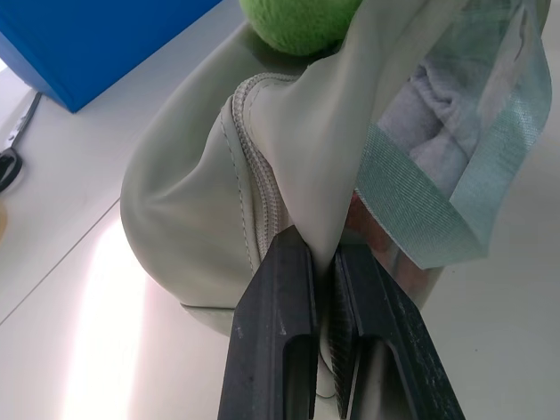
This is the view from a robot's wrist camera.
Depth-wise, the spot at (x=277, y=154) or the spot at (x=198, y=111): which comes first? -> spot at (x=277, y=154)
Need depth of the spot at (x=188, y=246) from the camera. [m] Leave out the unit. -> 0.113
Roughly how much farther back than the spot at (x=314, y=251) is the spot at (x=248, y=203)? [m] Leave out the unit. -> 0.021
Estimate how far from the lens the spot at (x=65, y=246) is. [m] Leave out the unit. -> 0.295
